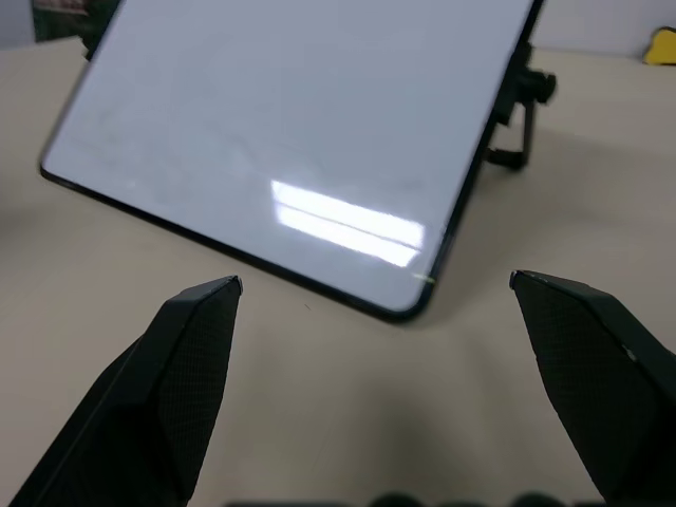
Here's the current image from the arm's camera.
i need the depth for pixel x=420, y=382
The depth is 155 millimetres.
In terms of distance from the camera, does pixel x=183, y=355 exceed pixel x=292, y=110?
no
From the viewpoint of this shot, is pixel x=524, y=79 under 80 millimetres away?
no
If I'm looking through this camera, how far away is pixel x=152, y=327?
Somewhere near 71 millimetres.
